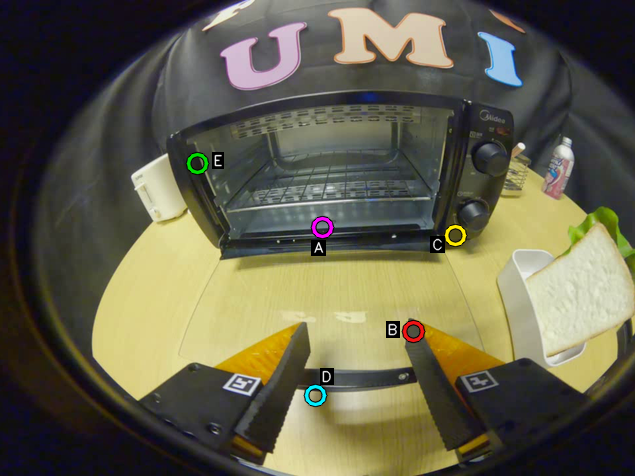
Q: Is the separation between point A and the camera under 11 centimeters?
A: no
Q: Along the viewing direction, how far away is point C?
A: 20.8 centimeters
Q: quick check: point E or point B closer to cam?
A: point B
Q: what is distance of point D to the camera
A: 12.5 centimeters
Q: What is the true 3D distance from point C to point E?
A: 29.9 centimeters
